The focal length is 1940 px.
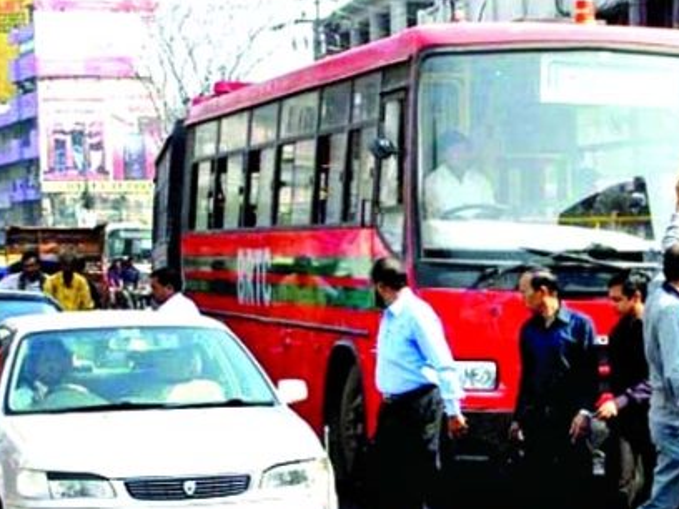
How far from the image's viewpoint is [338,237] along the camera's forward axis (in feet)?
45.1

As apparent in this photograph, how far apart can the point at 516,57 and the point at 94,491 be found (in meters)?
4.44

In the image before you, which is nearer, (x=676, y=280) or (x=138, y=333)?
(x=676, y=280)

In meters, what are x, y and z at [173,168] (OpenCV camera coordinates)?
(-1.91, -0.99, 22.51)

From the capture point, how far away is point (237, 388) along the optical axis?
36.3 feet

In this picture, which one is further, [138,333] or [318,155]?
[318,155]

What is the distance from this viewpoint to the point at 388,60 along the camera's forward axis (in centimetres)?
1302

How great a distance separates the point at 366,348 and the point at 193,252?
21.8ft

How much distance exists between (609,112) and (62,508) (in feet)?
15.4

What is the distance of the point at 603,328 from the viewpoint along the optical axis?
11902 mm

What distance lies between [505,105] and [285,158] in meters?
3.62

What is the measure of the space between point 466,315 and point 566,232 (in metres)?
0.82

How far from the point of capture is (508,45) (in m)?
12.5

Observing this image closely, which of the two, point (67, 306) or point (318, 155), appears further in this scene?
point (67, 306)

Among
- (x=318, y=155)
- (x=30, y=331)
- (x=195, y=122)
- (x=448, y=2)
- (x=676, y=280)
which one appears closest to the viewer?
(x=676, y=280)

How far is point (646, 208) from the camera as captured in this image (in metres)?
12.1

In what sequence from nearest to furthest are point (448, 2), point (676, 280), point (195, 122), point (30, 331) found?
point (676, 280) → point (30, 331) → point (195, 122) → point (448, 2)

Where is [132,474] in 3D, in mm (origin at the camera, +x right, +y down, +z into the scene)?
(-1009, 1074, 9569)

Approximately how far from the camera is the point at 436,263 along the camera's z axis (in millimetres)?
12023

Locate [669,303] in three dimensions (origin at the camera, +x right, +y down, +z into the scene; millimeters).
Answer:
(1579, 235, 9237)

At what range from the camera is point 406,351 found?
1051 cm

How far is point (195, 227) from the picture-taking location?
63.6 feet

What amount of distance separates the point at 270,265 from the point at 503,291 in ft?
14.2
